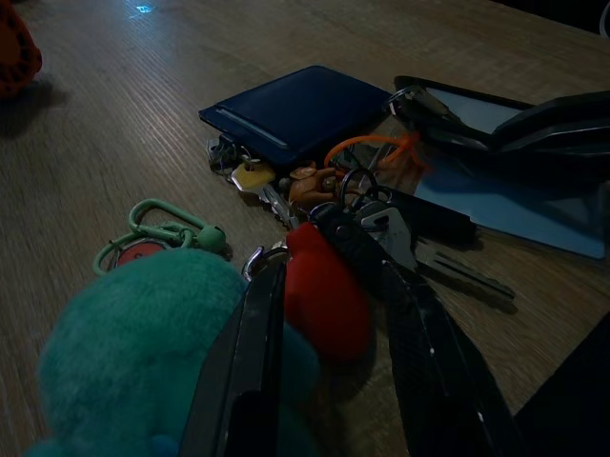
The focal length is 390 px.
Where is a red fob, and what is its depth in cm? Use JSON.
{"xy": [324, 296], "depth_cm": 13.5}
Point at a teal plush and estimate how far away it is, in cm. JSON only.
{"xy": [143, 352], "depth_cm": 9.8}
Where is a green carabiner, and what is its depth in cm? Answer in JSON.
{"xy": [156, 224], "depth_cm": 19.4}
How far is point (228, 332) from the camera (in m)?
0.079
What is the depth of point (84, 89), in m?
0.294
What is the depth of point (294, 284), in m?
0.135
